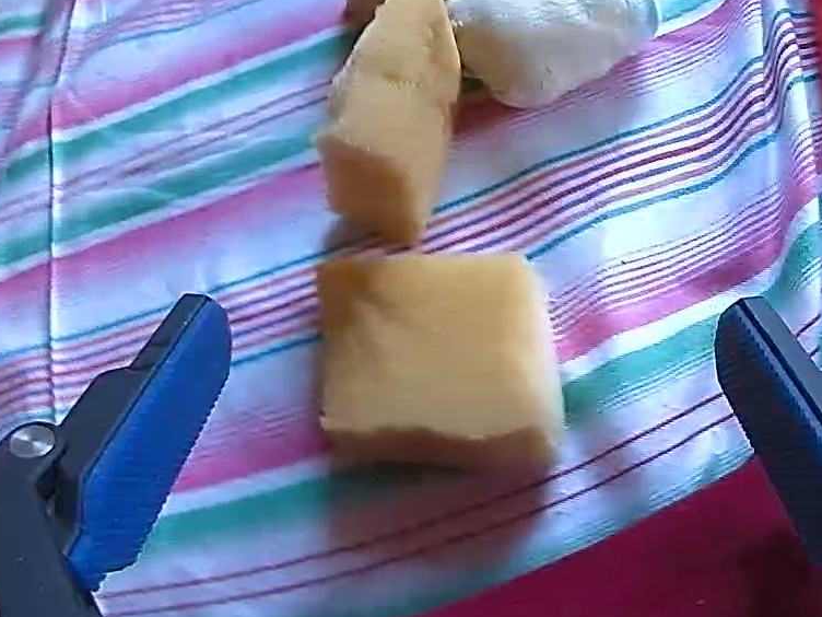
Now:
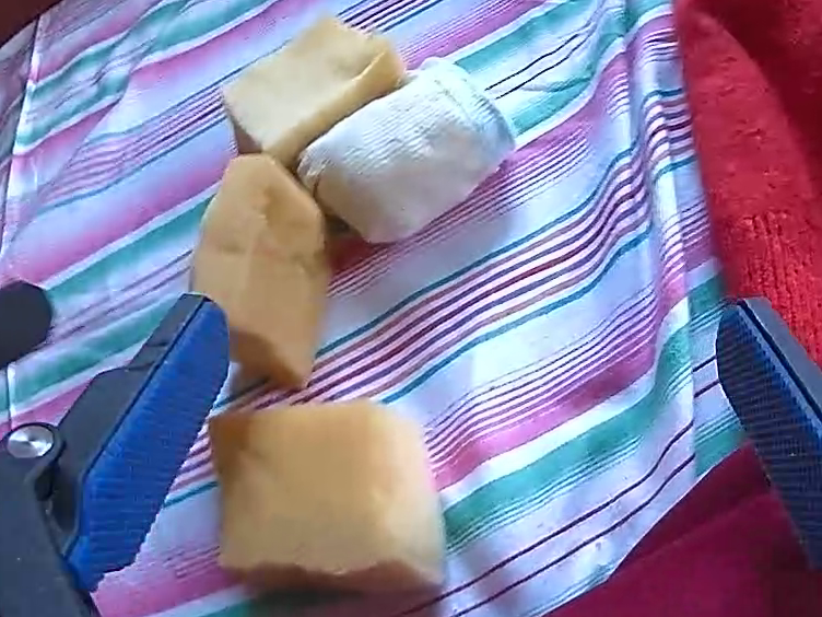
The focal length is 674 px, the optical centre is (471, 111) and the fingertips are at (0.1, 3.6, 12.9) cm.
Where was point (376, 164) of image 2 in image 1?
[530, 22]
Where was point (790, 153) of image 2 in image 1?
out of view
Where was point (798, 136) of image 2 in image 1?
out of view
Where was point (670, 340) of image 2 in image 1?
[802, 234]
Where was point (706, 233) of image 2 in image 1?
out of view
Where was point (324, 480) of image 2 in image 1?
[459, 336]
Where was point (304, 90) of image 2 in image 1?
out of view
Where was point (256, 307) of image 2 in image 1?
[406, 146]
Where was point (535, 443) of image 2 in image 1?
[661, 323]
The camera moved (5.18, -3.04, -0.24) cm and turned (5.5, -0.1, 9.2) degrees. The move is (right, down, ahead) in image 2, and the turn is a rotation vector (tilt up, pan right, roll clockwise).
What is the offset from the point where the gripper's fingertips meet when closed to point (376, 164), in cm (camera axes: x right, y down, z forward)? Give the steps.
Same point in image 1: (530, 22)
Lens distortion: small
With the camera's turn undone = (530, 22) rotated by (-5.5, 0.1, -9.2) degrees = (521, 79)
Shift in x = 521 − 376 = 145 px
Pixels from centre = 521 − 471 = 50 px
Depth = (focal length × move right − pixels from centre × move ahead) / shift = (674 × 5.18 − 50 × (-0.24)) / 145 = (3491.32 − (-12)) / 145 = 3503.32 / 145 = 24.2 cm
Right of the camera = (x − centre x) × depth / focal length = (376 − 471) × 24.2 / 674 = -3.4 cm
Down from the camera = (y − centre y) × depth / focal length = (164 − 111) × 24.2 / 674 = 1.9 cm
Offset = (right, down, depth) − fingertips = (-3.4, 1.9, 24.2) − (0.1, 3.6, 12.9) = (-3.5, -1.7, 11.3) cm
Between the fingers? no
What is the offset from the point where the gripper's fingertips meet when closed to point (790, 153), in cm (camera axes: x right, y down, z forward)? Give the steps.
Same point in image 1: out of view, so can't triangulate
Estimated depth ≈ 21.7 cm
Right of the camera ≈ 11.2 cm
Down from the camera ≈ 1.5 cm
Offset = (right, down, depth) − fingertips = (11.2, 1.5, 21.7) − (0.1, 3.6, 12.9) = (11.1, -2.1, 8.8) cm
Between the fingers? no
